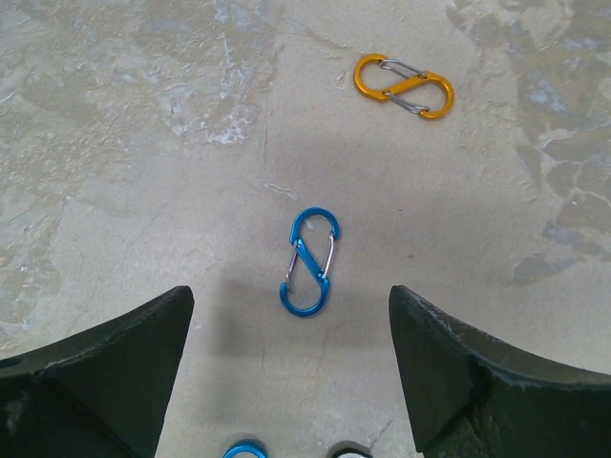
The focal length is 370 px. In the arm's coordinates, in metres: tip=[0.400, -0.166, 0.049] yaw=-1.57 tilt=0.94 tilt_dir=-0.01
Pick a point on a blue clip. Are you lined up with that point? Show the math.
Blue clip: at (319, 274)
Spot straight below the gripper: (290, 291)
Error right in the image ≈ 0.013 m
Error up in the image ≈ 0.008 m
Image right, in the arm's axes = (cos(yaw), sin(yaw)) = (cos(-1.57), sin(-1.57)) = (0.001, -1.000)
Image up, in the arm's axes = (-sin(yaw), cos(yaw)) = (1.000, 0.001)
Move = error right · image right + error up · image up = 0.013 · (0.001, -1.000) + 0.008 · (1.000, 0.001) = (0.008, -0.013) m
Goal = tip + move = (0.400, -0.166) + (0.008, -0.013) = (0.408, -0.179) m
Distance to move = √(0.008² + (-0.013)²) = 0.015 m
Lined up (within 0.02 m)? 0.015 < 0.02, so yes
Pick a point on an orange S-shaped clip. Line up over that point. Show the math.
Orange S-shaped clip: at (421, 78)
Spot straight below the gripper: (290, 291)
Error right in the image ≈ 0.063 m
Error up in the image ≈ 0.104 m
Image right, in the arm's axes = (cos(yaw), sin(yaw)) = (cos(-1.57), sin(-1.57)) = (0.001, -1.000)
Image up, in the arm's axes = (-sin(yaw), cos(yaw)) = (1.000, 0.001)
Move = error right · image right + error up · image up = 0.063 · (0.001, -1.000) + 0.104 · (1.000, 0.001) = (0.104, -0.063) m
Goal = tip + move = (0.400, -0.166) + (0.104, -0.063) = (0.504, -0.229) m
Distance to move = √(0.104² + (-0.063)²) = 0.122 m
Lined up to begin with (within 0.02 m)? 0.122 ≥ 0.02, so no
